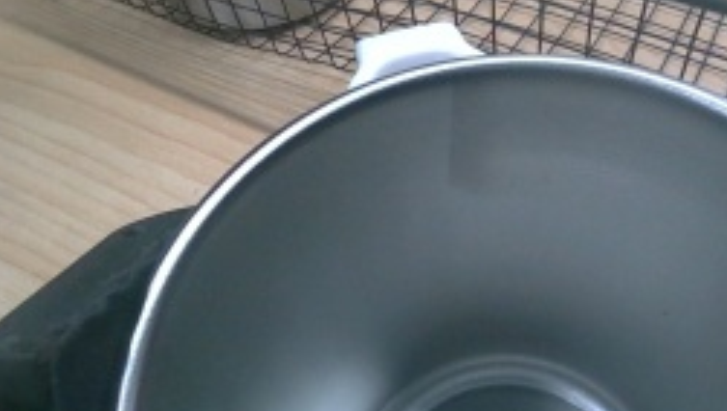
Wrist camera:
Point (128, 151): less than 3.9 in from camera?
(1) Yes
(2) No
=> (2)
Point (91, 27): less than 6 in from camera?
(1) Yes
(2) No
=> (2)
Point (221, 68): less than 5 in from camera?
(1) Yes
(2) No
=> (2)
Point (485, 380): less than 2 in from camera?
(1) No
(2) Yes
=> (1)
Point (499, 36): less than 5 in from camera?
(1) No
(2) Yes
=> (1)
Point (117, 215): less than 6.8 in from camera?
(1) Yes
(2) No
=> (2)
